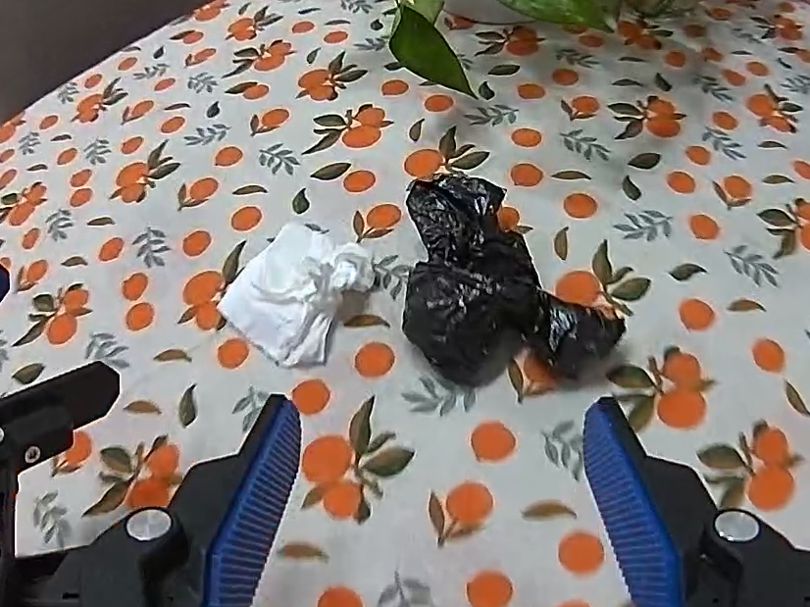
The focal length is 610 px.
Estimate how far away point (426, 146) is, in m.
0.40
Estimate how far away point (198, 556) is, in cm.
7.7
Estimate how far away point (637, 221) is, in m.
0.36
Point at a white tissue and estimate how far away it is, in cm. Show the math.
Pixel: (285, 297)
Endpoints: (261, 348), (331, 238)
Apparent span = sqrt((331 - 261)^2 + (348 - 238)^2) = 130 px
Real span: about 7.3 cm
Distance from the camera = focal length * real span / apparent span = 610 * 7.3 / 130 = 34.3 cm
